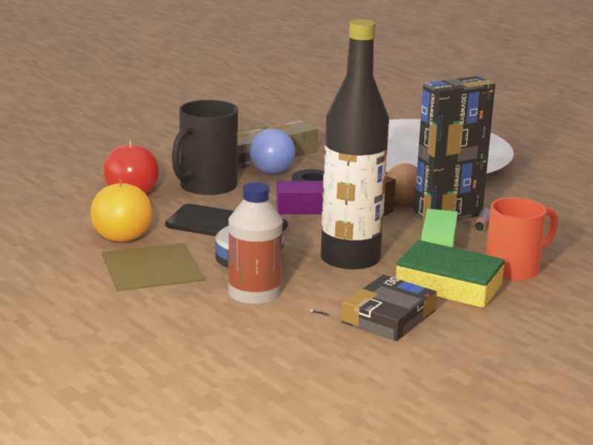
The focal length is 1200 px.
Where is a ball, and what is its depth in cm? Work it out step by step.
Position in the image: (404, 182)
Edge pixels: (399, 202), (402, 163)
Size in pixels = √((402 − 399)² + (202 − 163)²) = 39 px
Real size ≈ 5.4 cm
Depth = focal length × real size / size in pixels = 1200 × 5.4 / 39 = 166.2 cm
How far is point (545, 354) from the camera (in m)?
1.303
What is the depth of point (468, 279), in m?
1.391
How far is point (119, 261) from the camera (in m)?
1.480
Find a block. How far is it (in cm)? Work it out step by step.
Position in the image: (439, 227)
Edge pixels: (423, 225), (455, 229)
Size in pixels = √((455 − 423)² + (229 − 225)²) = 32 px
Real size ≈ 4.0 cm
Depth = focal length × real size / size in pixels = 1200 × 4.0 / 32 = 150.0 cm
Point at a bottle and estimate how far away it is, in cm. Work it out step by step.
Position in the image: (355, 161)
Edge pixels: (351, 269), (361, 19)
Size in pixels = √((361 − 351)² + (269 − 19)²) = 250 px
Real size ≈ 30.6 cm
Depth = focal length × real size / size in pixels = 1200 × 30.6 / 250 = 146.9 cm
